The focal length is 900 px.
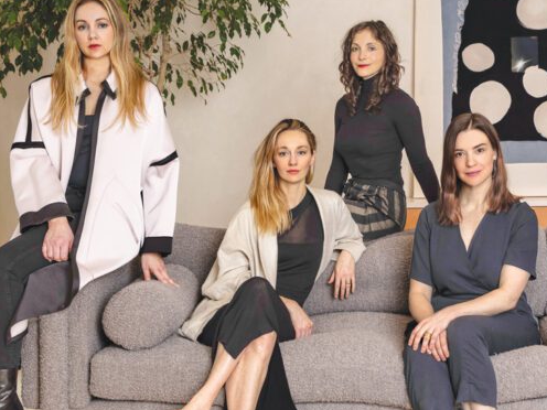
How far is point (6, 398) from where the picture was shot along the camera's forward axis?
9.65 feet

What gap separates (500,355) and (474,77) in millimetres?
2456

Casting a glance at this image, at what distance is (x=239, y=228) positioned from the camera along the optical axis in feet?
10.2

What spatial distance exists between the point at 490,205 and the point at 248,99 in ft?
7.56

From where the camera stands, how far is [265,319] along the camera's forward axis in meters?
2.76

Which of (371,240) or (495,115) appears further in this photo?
(495,115)

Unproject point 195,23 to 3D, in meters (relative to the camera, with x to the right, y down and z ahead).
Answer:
(-0.43, -1.00, 4.98)

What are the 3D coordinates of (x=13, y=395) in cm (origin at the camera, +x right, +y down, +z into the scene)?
(-80, 59, 297)

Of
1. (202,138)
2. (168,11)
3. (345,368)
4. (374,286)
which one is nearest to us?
(345,368)

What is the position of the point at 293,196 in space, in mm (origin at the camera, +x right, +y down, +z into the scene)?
(72, -29, 3127)

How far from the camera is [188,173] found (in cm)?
508

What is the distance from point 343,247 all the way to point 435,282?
0.39 meters

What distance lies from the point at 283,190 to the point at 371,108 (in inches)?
24.6

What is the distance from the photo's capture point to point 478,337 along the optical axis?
2.72m

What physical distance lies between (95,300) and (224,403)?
538 mm

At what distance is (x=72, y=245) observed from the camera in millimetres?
3020

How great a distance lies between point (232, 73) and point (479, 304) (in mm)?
2434

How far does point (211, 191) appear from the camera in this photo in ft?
16.7

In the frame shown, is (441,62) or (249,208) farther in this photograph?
(441,62)

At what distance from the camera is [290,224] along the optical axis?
311cm

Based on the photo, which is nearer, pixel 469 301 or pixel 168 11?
pixel 469 301

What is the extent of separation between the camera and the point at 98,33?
122 inches

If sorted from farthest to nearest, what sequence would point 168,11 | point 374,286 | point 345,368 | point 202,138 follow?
point 202,138 > point 168,11 > point 374,286 > point 345,368
